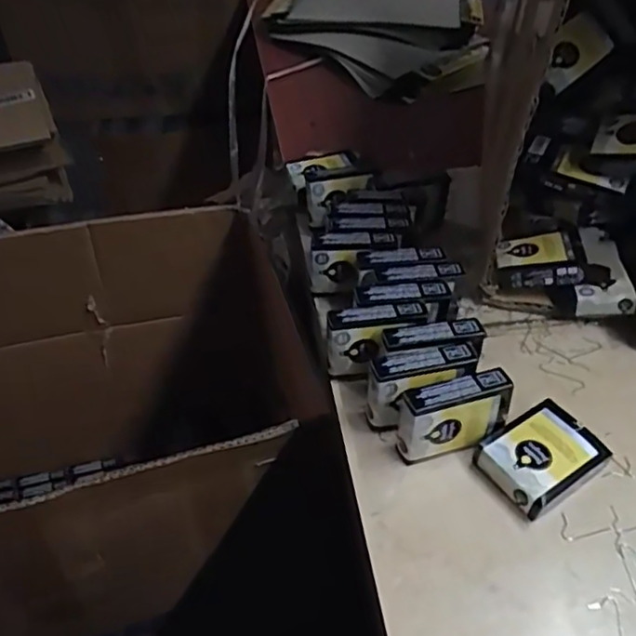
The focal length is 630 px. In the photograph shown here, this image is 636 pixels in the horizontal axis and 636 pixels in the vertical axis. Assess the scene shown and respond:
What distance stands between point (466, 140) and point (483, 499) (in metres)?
0.622

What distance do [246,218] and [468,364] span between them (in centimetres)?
39.7

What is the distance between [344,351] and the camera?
1.519 feet

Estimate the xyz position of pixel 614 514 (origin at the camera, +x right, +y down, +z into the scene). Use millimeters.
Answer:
(190, 126, 402)

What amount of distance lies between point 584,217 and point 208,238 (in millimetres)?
425

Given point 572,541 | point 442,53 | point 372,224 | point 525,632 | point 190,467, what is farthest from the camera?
point 442,53

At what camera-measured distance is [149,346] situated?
854 millimetres

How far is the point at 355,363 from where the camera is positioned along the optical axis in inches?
18.52

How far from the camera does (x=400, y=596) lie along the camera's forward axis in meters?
0.364

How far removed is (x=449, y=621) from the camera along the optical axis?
0.354 meters

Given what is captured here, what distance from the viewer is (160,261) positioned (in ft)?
2.537

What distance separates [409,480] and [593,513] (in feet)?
0.388

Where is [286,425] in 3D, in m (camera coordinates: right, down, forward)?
(-0.025, 0.087, 0.509)

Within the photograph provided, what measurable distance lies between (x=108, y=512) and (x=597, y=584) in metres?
0.352

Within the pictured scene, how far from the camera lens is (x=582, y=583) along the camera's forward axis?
37.0 cm

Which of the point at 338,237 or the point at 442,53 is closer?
the point at 338,237

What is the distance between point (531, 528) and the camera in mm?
396

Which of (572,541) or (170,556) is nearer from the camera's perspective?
(572,541)

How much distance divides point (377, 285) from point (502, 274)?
121 mm

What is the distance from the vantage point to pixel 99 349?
0.833m

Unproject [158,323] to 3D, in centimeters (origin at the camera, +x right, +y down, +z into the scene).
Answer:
(-21.3, 0.7, 83.5)

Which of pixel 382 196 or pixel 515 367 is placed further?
pixel 382 196

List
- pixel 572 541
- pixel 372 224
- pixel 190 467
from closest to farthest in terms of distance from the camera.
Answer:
1. pixel 572 541
2. pixel 190 467
3. pixel 372 224
